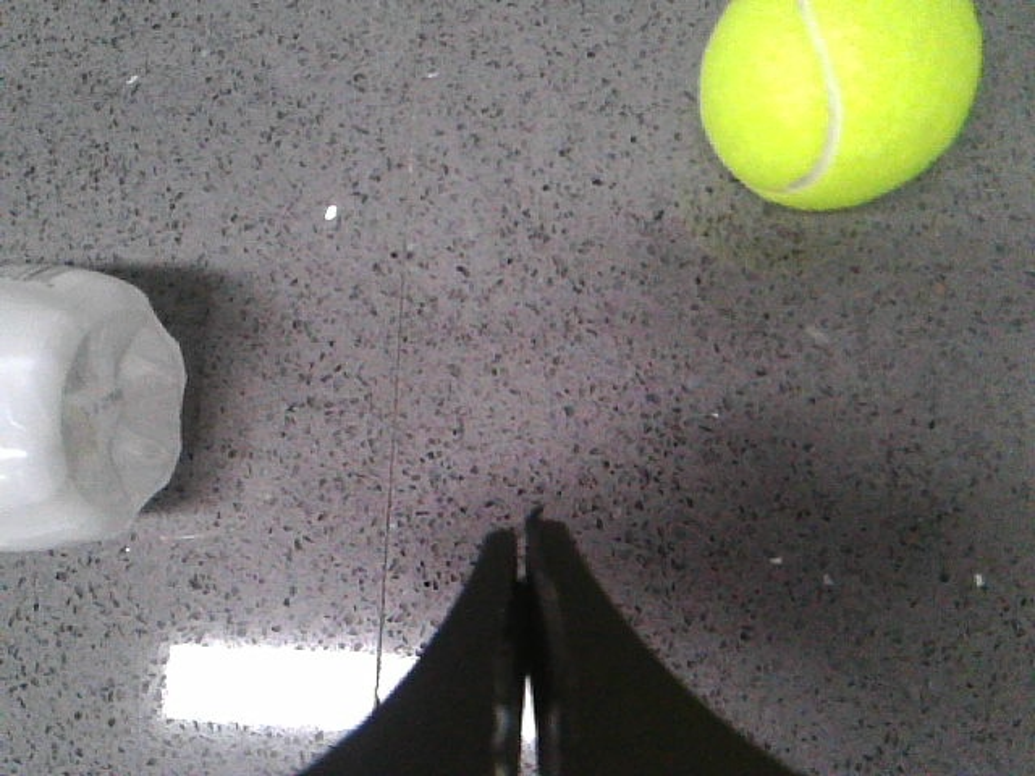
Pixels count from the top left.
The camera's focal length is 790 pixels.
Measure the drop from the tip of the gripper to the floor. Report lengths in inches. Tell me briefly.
The drop is 4.4 in.
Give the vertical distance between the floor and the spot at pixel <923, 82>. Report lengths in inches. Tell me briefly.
Its height is 2.2 in.
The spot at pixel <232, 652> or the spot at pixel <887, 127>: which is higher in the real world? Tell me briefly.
The spot at pixel <887, 127> is higher.
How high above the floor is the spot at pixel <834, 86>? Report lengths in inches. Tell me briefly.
Its height is 2.3 in.
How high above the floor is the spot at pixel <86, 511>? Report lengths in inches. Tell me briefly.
It's 1.9 in up.
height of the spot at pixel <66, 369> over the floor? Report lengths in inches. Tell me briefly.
Its height is 2.4 in.
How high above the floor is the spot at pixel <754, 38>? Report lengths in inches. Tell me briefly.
It's 2.0 in up.
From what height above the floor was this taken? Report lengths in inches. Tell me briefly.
The camera is at 9.2 in.
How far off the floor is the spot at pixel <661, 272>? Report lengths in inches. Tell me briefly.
It's 0.0 in up.
